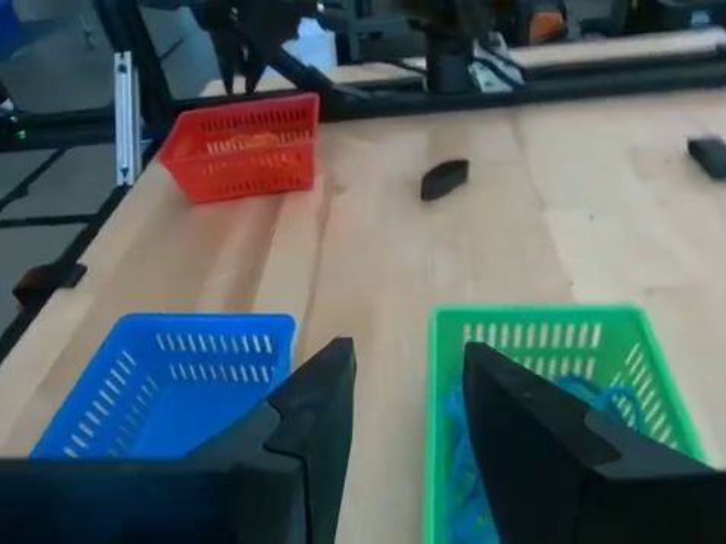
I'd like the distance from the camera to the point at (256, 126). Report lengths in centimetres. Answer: Roughly 54.1 cm.
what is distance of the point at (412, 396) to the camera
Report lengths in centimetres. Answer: I'd say 29.8 cm.
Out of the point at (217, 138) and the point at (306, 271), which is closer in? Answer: the point at (306, 271)
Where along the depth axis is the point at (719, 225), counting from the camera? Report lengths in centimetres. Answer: Estimated at 37.8 cm.
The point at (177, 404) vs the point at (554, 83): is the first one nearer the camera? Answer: Yes
